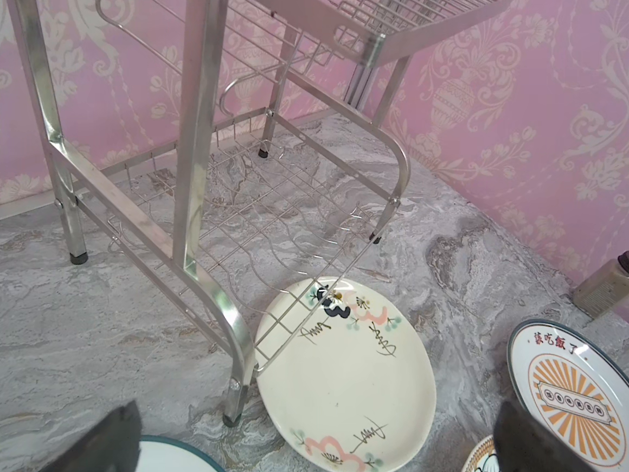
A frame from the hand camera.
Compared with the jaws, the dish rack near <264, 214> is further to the left in the image.
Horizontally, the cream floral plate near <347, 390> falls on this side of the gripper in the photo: right
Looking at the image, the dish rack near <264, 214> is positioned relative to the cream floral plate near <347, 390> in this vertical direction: up.
